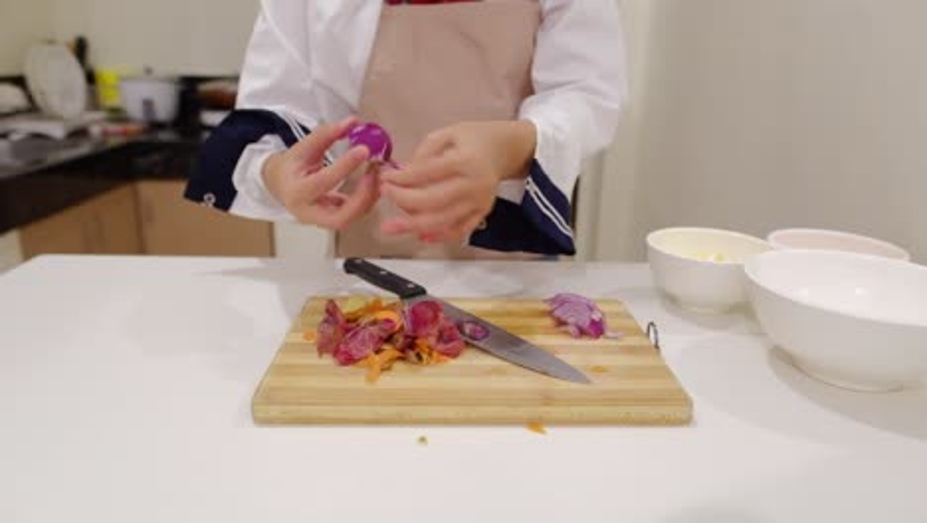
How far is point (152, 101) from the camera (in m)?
1.75
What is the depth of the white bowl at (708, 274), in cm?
62.6
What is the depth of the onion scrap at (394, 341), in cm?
52.1
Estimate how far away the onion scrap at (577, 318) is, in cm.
56.9
